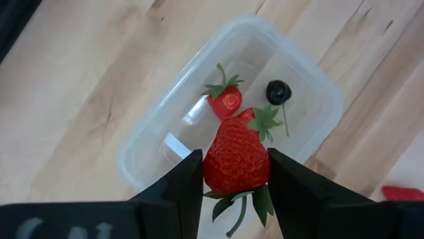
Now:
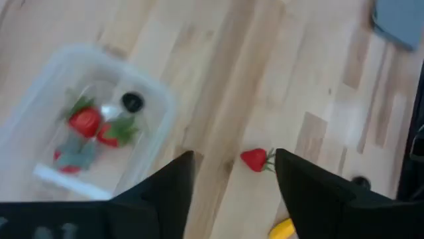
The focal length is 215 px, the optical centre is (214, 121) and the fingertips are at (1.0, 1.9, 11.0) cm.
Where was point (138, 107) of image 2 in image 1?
[285, 99]
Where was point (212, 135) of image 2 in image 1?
[354, 152]
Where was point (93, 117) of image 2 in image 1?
[237, 101]
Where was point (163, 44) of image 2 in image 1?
[327, 28]
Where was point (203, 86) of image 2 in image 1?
[362, 89]
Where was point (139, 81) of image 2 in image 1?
[292, 62]
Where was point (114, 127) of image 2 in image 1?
[257, 117]
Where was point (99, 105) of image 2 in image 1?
[239, 87]
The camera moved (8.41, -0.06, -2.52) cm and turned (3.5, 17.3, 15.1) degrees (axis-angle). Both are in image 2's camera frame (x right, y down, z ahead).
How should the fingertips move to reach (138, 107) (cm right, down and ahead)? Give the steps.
In image 1: (285, 99)
Lens distortion: small
Without the rotation = (285, 99) rotated by (-3.5, -17.3, -15.1) degrees = (212, 104)
Parallax in x = 212 − 138 = 74 px
Pixels from centre = 212 − 214 = -2 px
Depth = (focal length × move right − pixels from centre × move ahead) / parallax = (215 × 8.41 − (-2) × (-2.52)) / 74 = (1808.15 − 5.04) / 74 = 1803.11 / 74 = 24.4 cm
Right of the camera = (x − centre x) × depth / focal length = (138 − 214) × 24.4 / 215 = -8.6 cm
Down from the camera = (y − centre y) × depth / focal length = (107 − 121) × 24.4 / 215 = -1.6 cm
Offset = (right, down, depth) − fingertips = (-8.6, -1.6, 24.4) − (1.0, 1.9, 11.0) = (-9.6, -3.5, 13.4) cm
Would the fingertips close on that exact spot? no
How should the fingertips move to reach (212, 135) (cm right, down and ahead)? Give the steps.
In image 1: (354, 152)
Lens distortion: small
Without the rotation = (354, 152) rotated by (-3.5, -17.3, -15.1) degrees = (280, 135)
Parallax in x = 280 − 212 = 68 px
Pixels from centre = 280 − 214 = 66 px
Depth = (focal length × move right − pixels from centre × move ahead) / parallax = (215 × 8.41 − 66 × (-2.52)) / 68 = (1808.15 − (-166.32)) / 68 = 1974.47 / 68 = 29.0 cm
Right of the camera = (x − centre x) × depth / focal length = (212 − 214) × 29.0 / 215 = -0.3 cm
Down from the camera = (y − centre y) × depth / focal length = (135 − 121) × 29.0 / 215 = 1.9 cm
Offset = (right, down, depth) − fingertips = (-0.3, 1.9, 29.0) − (1.0, 1.9, 11.0) = (-1.3, 0.0, 18.0) cm
Would the fingertips close on that exact spot? no
